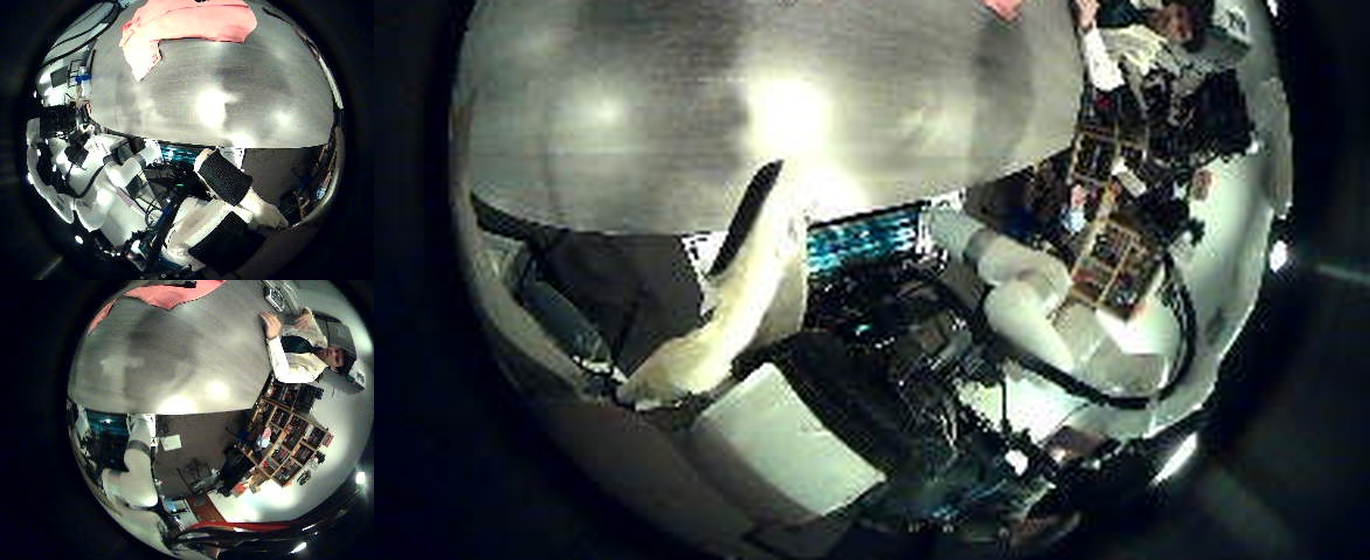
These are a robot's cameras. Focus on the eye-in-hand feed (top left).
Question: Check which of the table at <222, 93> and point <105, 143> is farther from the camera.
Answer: Point <105, 143>

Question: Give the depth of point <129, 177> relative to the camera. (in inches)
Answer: 14.2 in

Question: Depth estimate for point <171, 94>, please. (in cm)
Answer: 29.6 cm

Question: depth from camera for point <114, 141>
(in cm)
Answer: 154.9 cm

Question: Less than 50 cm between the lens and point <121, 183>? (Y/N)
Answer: Y

